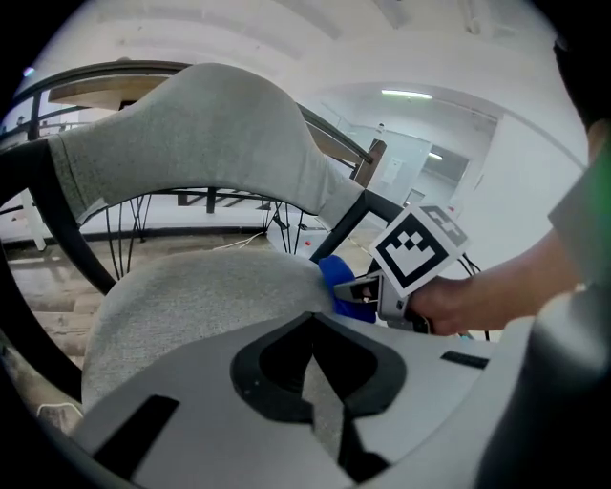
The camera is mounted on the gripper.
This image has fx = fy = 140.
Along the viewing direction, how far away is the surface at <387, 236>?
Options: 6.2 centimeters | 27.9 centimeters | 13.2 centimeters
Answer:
13.2 centimeters
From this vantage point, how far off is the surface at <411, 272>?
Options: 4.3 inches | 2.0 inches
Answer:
4.3 inches
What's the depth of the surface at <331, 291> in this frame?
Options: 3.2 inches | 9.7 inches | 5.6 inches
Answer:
9.7 inches
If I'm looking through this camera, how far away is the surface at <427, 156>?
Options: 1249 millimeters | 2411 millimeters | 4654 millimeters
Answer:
2411 millimeters
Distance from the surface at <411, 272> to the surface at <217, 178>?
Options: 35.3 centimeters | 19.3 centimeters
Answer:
35.3 centimeters
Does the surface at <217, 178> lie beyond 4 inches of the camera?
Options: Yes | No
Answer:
Yes
